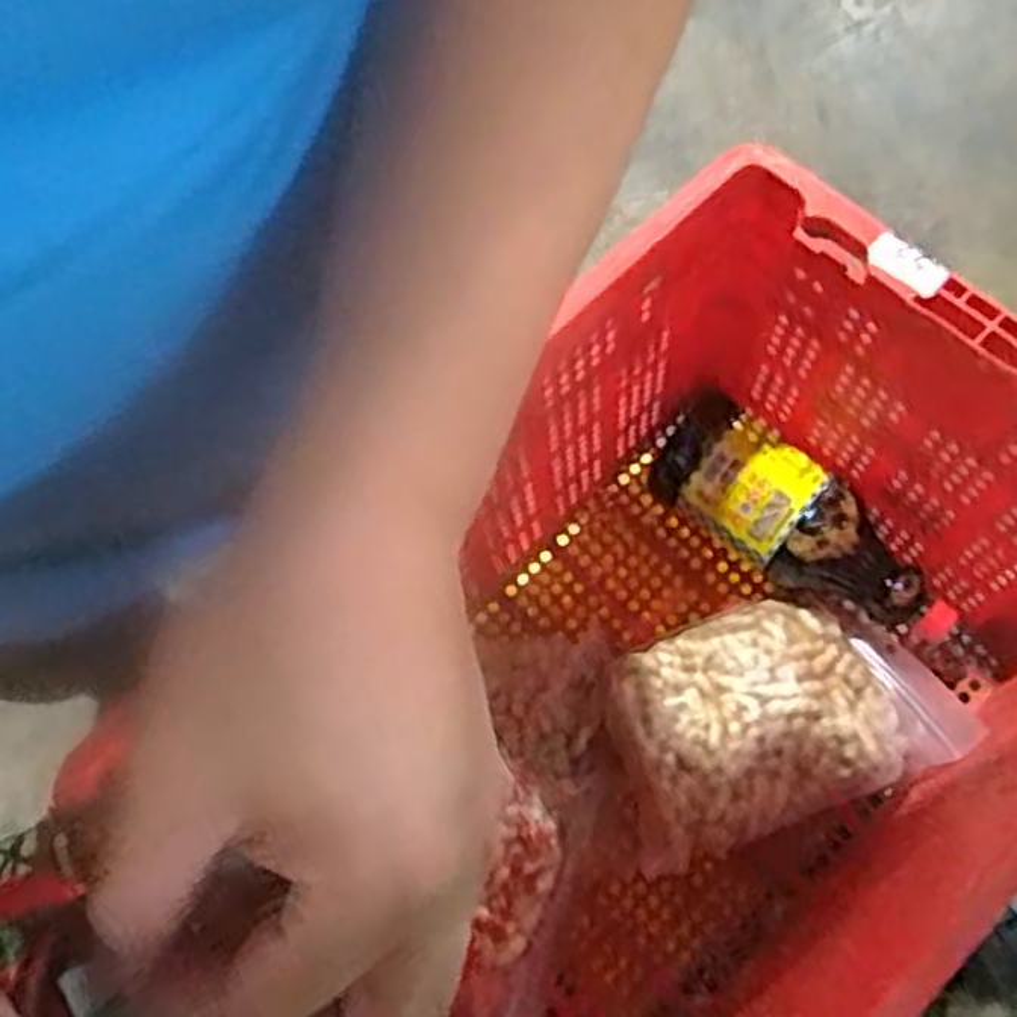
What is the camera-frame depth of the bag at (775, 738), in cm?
78.0
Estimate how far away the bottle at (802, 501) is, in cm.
81.6
